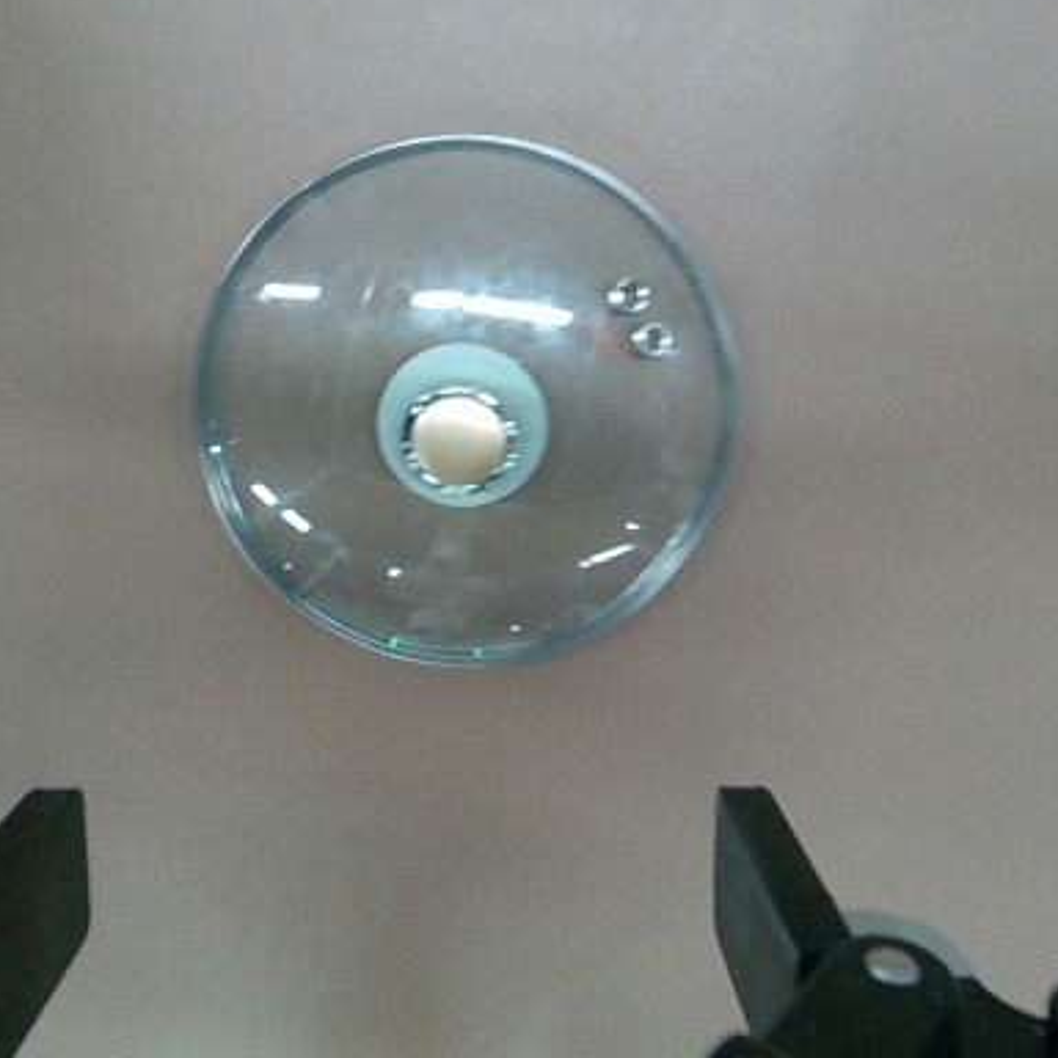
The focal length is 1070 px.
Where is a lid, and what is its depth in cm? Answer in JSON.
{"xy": [329, 315], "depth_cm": 46.9}
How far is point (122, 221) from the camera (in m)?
0.46
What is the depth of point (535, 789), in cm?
51.6
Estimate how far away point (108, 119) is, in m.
0.45
